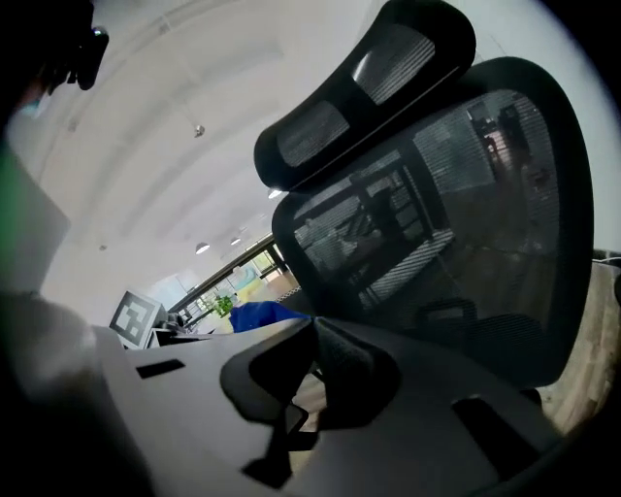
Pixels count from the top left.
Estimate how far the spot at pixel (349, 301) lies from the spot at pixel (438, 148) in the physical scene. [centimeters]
25.8
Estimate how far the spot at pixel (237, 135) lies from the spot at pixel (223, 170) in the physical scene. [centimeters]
110.0
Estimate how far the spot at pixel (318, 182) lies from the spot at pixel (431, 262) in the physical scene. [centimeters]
20.2
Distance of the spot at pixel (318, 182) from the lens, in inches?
9.0
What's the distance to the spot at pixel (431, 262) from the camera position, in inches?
6.3
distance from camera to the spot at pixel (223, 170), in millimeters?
3348
